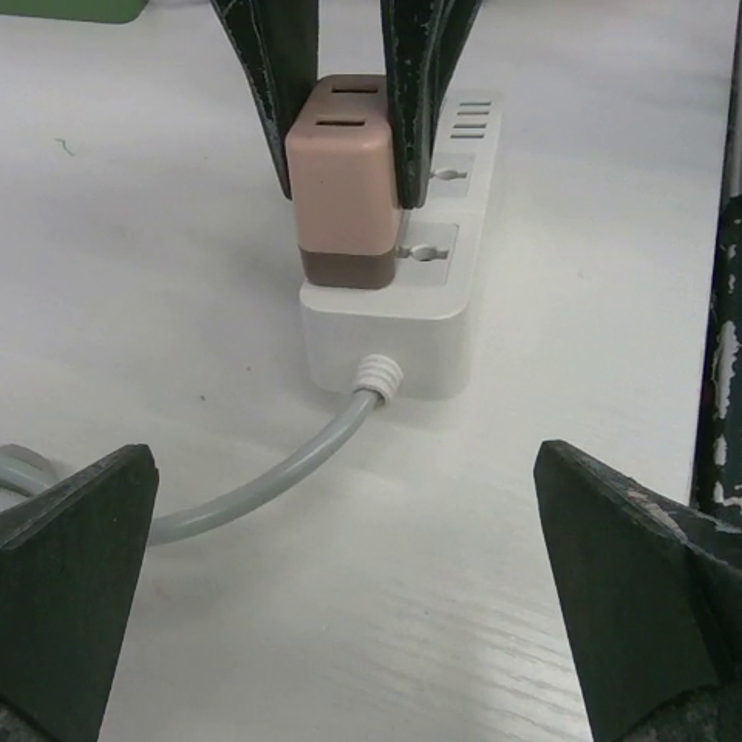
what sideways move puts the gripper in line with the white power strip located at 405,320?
Right: 1.6 cm
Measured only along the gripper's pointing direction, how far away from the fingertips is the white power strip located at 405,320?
About 4.3 cm
